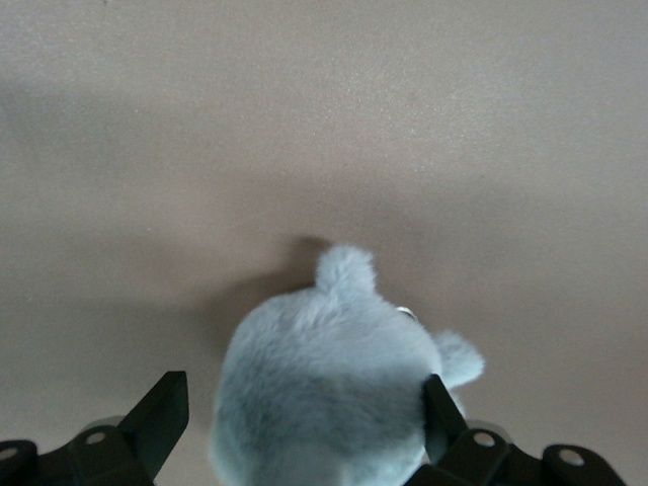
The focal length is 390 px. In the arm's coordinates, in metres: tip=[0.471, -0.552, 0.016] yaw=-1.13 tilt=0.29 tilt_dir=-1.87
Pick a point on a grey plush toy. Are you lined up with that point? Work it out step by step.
Grey plush toy: pixel (327, 367)
Spot straight below the gripper: (302, 395)
Error right in the picture ≈ 0.006 m
Error up in the picture ≈ 0.027 m
Picture right, in the arm's axes = (cos(yaw), sin(yaw)) = (cos(-1.13), sin(-1.13)) = (0.427, -0.904)
Picture up, in the arm's axes = (-sin(yaw), cos(yaw)) = (0.904, 0.427)
Move = error right · picture right + error up · picture up = 0.006 · (0.427, -0.904) + 0.027 · (0.904, 0.427) = (0.027, 0.006) m
Target = tip + move = (0.471, -0.552) + (0.027, 0.006) = (0.498, -0.546) m
Distance to move = √(0.027² + 0.006²) = 0.028 m
Lined up (within 0.02 m)? 0.028 ≥ 0.02, so no
